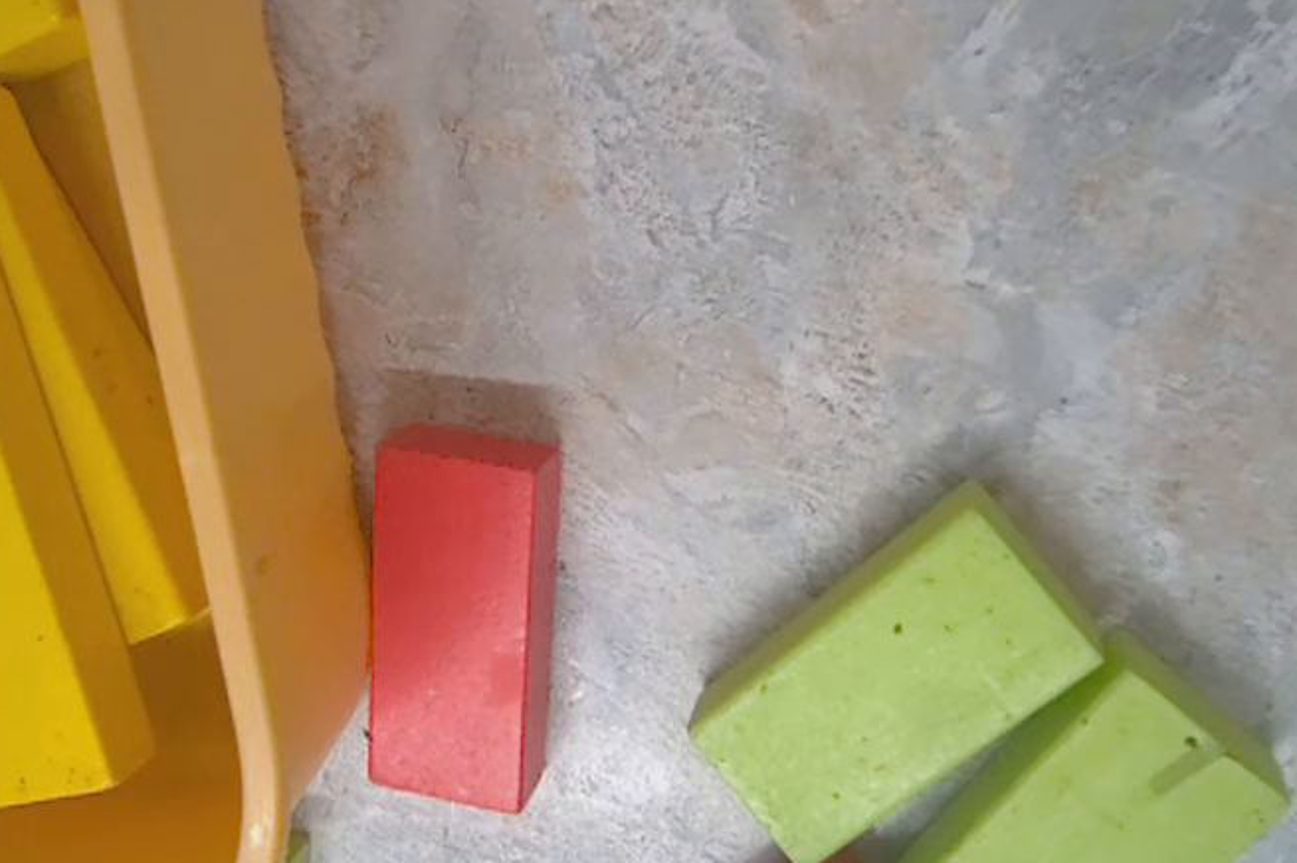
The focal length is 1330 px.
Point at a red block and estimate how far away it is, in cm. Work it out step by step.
Pixel: (464, 594)
Edge pixels: (452, 802), (468, 432)
Size in pixels = sqrt((468 - 452)**2 + (802 - 432)**2) = 370 px
Real size ~ 6.3 cm
Distance from the camera = focal length * real size / size in pixels = 1330 * 6.3 / 370 = 22.6 cm
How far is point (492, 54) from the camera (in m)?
0.224
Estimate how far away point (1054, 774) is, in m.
0.205
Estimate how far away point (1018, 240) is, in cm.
20.6
